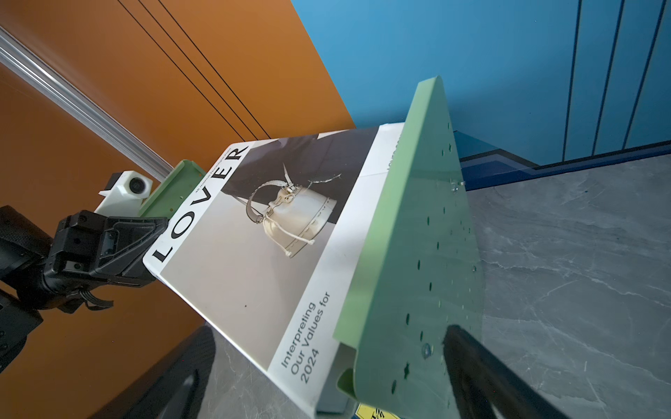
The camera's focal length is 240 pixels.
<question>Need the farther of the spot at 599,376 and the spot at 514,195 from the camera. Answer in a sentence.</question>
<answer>The spot at 514,195 lies farther out.</answer>
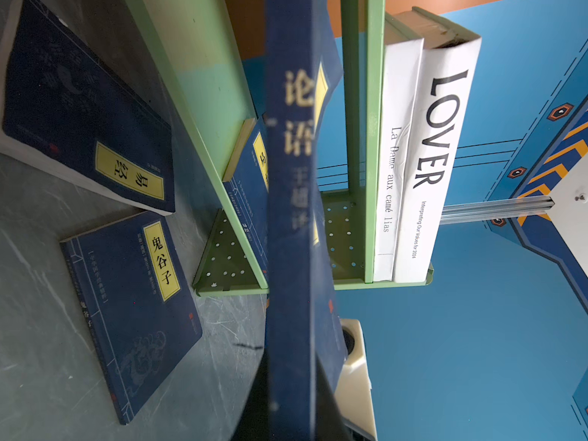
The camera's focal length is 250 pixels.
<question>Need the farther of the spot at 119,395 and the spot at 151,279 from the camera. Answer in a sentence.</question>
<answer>The spot at 151,279 lies farther out.</answer>
